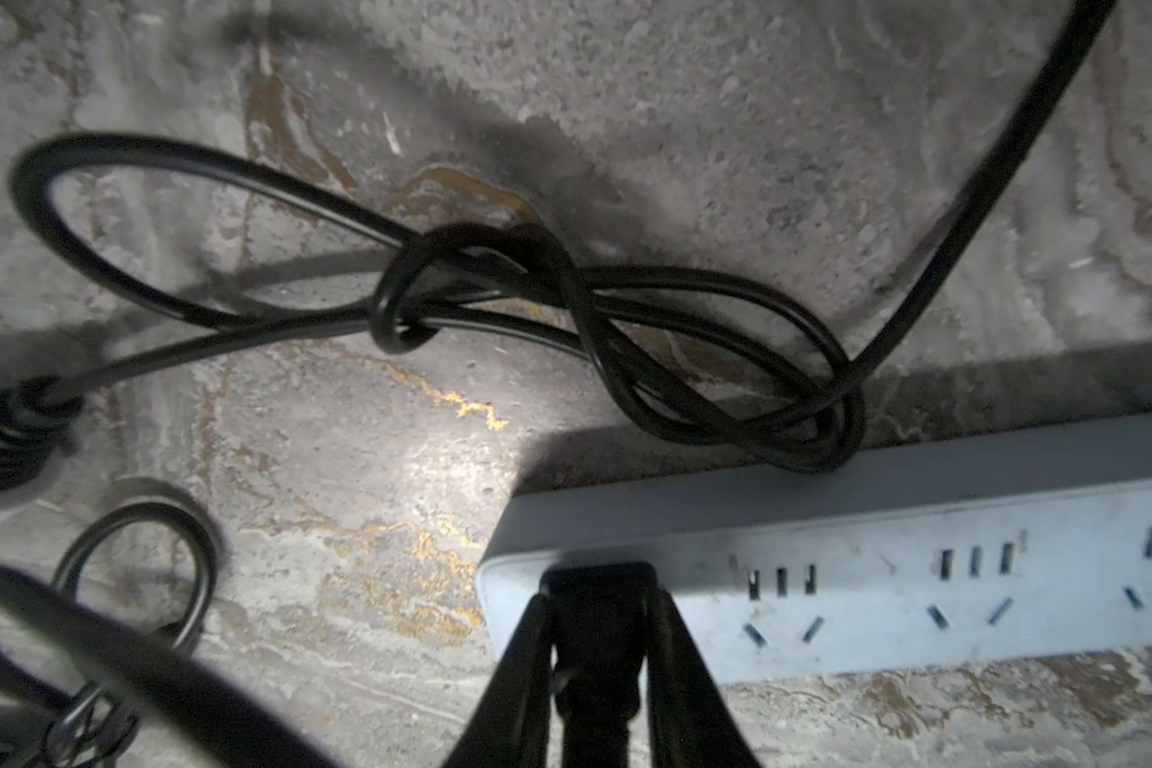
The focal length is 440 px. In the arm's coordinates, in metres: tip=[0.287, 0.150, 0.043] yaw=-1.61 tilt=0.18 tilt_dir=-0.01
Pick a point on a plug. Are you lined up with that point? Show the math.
Plug: pixel (598, 622)
Spot straight below the gripper: (607, 619)
Offset right in the image ≈ -0.002 m
Offset up in the image ≈ 0.007 m
Image right, in the arm's axes = (cos(yaw), sin(yaw)) = (cos(-1.61), sin(-1.61)) = (-0.039, -0.999)
Image up, in the arm's axes = (-sin(yaw), cos(yaw)) = (0.999, -0.039)
Move = offset right × image right + offset up × image up = -0.002 × (-0.039, -0.999) + 0.007 × (0.999, -0.039) = (0.007, 0.002) m
New position = tip + move = (0.287, 0.150) + (0.007, 0.002) = (0.294, 0.152) m
Length of the move = √(0.007² + 0.002²) = 0.007 m
Lined up (within 0.02 m)? 0.007 < 0.02, so yes
